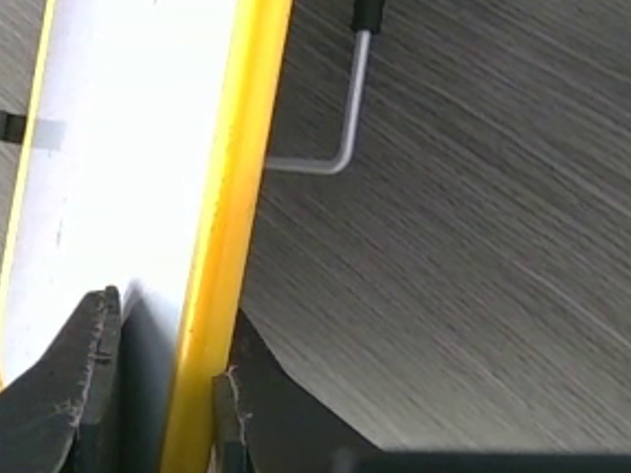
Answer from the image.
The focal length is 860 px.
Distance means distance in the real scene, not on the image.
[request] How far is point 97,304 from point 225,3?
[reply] 5.4 cm.
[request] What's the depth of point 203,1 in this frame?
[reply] 12.6 cm.
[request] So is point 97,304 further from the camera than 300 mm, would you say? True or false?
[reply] False.
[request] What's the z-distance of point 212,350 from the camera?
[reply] 11.2 cm.
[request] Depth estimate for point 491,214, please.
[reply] 29.9 cm.
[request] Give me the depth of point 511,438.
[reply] 29.3 cm.
